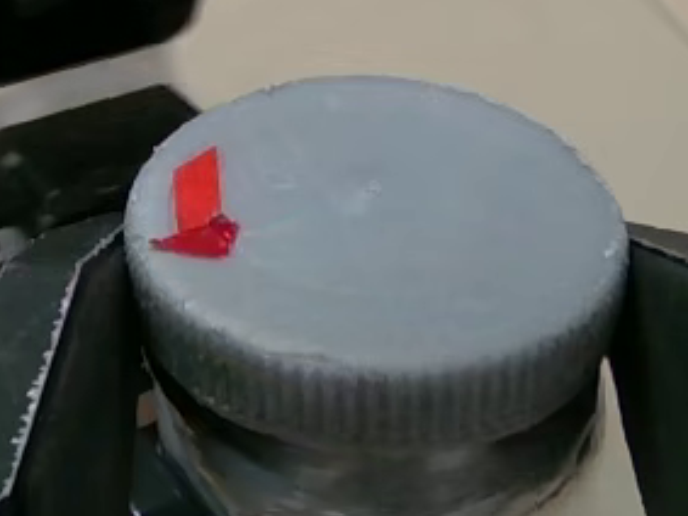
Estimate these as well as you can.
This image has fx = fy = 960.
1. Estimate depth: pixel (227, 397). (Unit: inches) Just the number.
3.3
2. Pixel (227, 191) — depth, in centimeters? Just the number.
9.4
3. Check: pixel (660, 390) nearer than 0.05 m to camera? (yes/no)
no
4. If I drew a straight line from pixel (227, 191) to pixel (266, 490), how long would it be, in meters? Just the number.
0.028
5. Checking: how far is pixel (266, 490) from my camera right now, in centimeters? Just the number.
8.7
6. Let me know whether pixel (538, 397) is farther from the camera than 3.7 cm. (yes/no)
yes
